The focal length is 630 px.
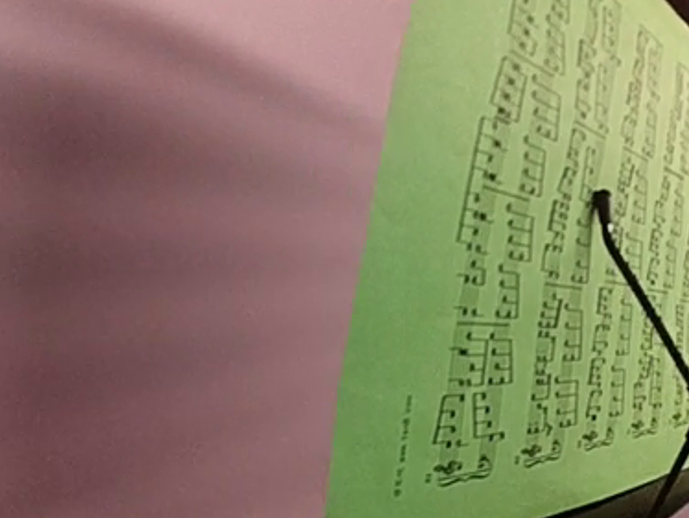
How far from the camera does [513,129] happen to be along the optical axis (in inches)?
6.71

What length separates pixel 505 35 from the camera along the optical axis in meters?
0.163

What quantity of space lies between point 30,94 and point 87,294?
0.146 meters

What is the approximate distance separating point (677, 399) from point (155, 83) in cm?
40.6

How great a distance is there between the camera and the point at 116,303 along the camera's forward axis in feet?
1.488

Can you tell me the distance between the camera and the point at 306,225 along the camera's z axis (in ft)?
2.215

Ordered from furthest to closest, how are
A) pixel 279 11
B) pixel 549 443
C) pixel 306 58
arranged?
1. pixel 306 58
2. pixel 279 11
3. pixel 549 443

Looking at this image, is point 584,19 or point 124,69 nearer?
point 584,19

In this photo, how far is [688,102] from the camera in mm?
250

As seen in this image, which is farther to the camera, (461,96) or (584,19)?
(584,19)

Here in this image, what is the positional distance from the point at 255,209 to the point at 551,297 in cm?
42.9

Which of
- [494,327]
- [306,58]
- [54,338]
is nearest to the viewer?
[494,327]

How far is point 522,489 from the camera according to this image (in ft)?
0.627

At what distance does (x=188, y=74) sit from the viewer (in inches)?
18.81

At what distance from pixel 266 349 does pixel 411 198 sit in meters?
0.513

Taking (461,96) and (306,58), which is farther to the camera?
(306,58)

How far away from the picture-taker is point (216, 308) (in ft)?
1.836

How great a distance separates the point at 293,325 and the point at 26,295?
34.3 centimetres

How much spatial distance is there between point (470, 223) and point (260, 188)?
0.446 m

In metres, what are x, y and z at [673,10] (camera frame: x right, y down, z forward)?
(0.141, -0.112, 0.235)

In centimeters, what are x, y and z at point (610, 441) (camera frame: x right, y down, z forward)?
(10.4, 7.2, 22.5)

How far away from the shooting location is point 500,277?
0.571 feet

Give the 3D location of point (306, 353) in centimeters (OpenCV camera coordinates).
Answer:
(-4.4, 10.7, 71.4)
